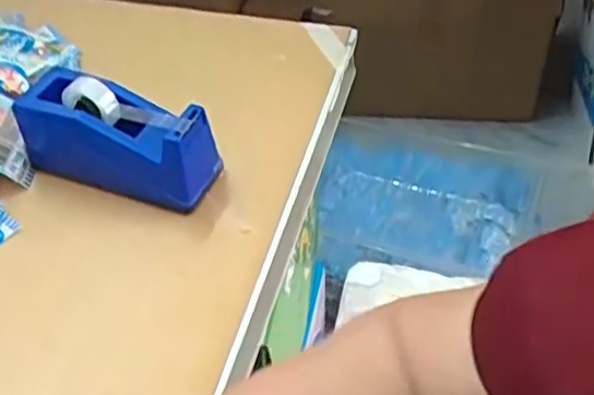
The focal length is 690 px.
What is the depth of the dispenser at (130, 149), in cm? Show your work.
Opposite edges: (13, 104), (223, 166)
Physical span ≈ 16.8 cm
Apparent span = sqrt((223 - 13)^2 + (166 - 104)^2) = 219 px
Distance from the camera = focal length * physical span / apparent span = 690 * 16.8 / 219 = 52.9 cm
